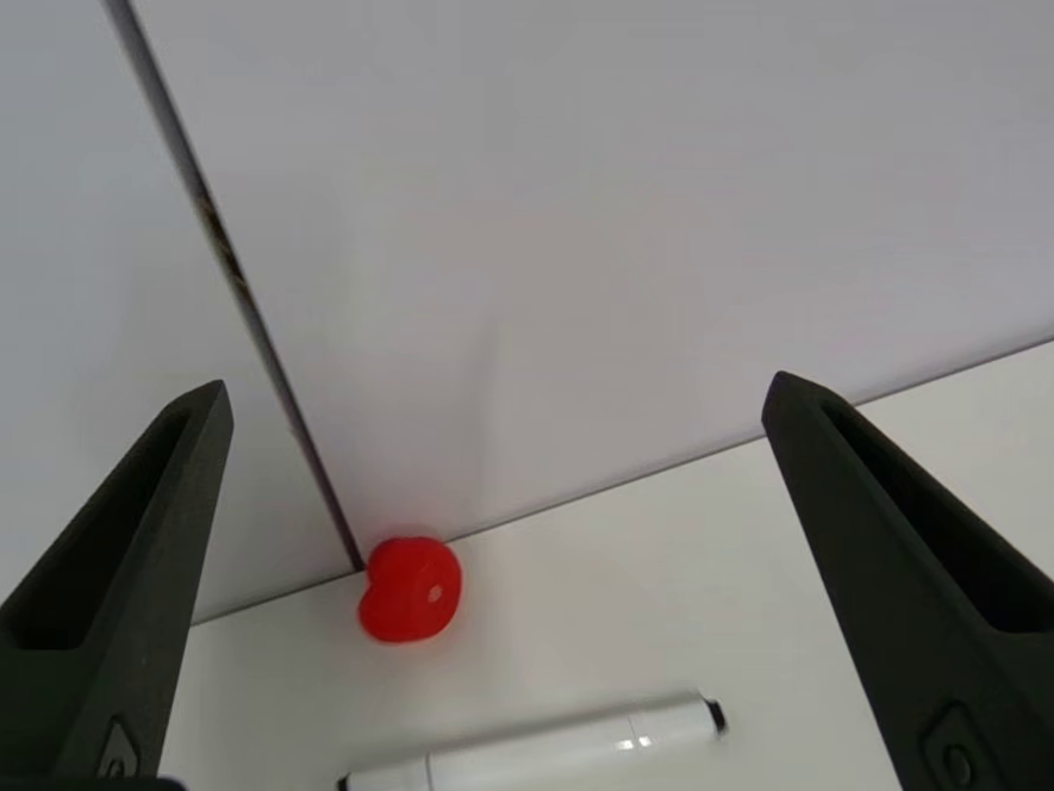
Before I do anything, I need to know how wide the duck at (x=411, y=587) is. 1.7 in
